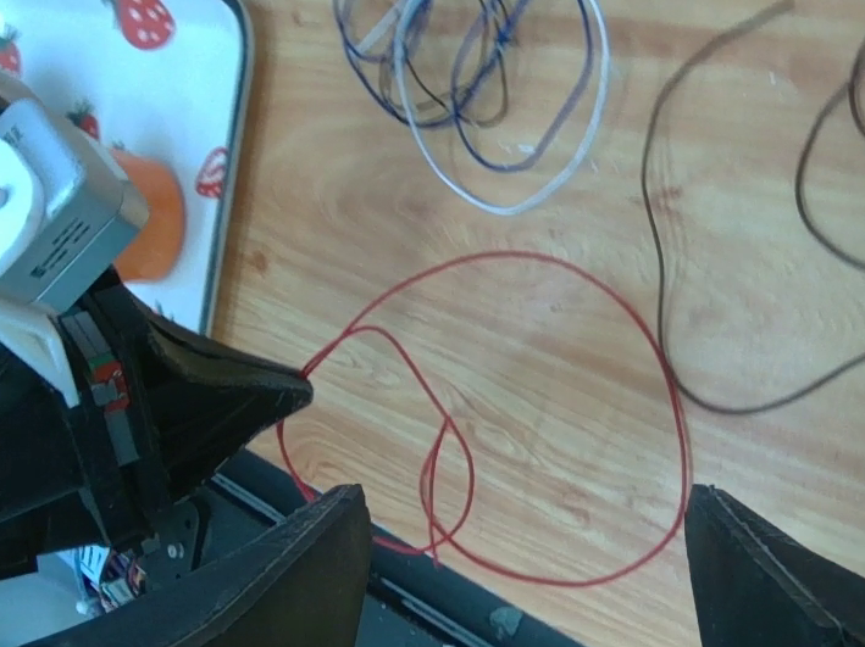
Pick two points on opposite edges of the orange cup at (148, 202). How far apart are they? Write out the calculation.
Physical size: about 7.7 cm
Opposite edges: (147, 159), (151, 280)
Apparent size = sqrt((151 - 147)^2 + (280 - 159)^2) = 121 px
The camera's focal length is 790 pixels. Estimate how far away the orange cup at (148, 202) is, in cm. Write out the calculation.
Distance from the camera = focal length * physical size / apparent size = 790 * 7.7 / 121 = 50.3 cm
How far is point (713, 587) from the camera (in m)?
0.121
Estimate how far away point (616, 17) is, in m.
0.340
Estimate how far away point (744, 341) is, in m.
0.317
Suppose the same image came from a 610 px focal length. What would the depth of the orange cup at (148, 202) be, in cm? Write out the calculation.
Distance from the camera = focal length * physical size / apparent size = 610 * 7.7 / 121 = 38.8 cm
